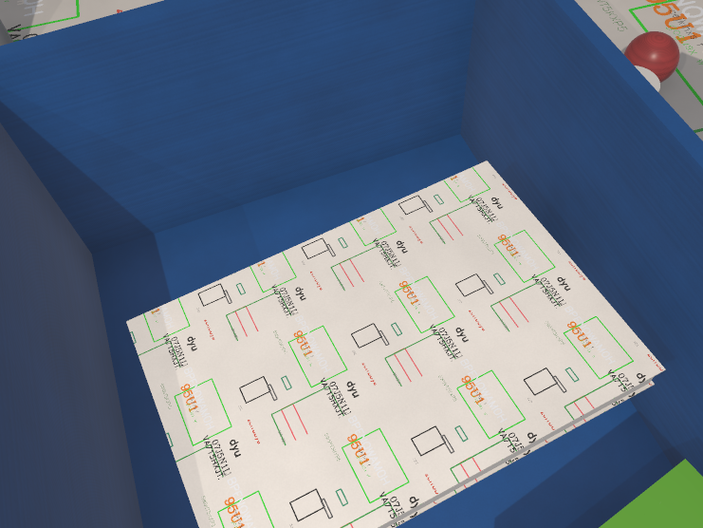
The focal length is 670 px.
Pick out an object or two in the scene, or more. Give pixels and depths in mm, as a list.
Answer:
- ball (655,53): 497 mm
- book (381,367): 314 mm

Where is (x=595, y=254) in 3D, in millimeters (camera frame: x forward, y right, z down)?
(373, 135, -5)

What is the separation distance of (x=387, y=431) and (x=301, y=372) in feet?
0.16

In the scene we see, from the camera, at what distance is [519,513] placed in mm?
361

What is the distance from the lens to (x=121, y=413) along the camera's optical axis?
15.89 inches

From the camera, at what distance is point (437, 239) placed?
0.35m

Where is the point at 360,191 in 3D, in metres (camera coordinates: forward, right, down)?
(0.485, 0.006, -0.052)

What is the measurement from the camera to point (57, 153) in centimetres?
38.9

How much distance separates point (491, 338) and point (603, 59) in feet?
0.45

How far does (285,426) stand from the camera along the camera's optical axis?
30.1 cm

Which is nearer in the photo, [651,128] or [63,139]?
[651,128]

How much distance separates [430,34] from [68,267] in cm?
26.2

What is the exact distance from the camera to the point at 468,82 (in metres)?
0.46

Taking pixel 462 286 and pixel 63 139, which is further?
pixel 63 139

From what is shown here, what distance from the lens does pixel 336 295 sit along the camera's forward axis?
33.7 cm

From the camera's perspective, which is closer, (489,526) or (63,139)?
(489,526)

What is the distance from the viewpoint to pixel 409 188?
0.48 meters

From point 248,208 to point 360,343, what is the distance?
7.68 inches
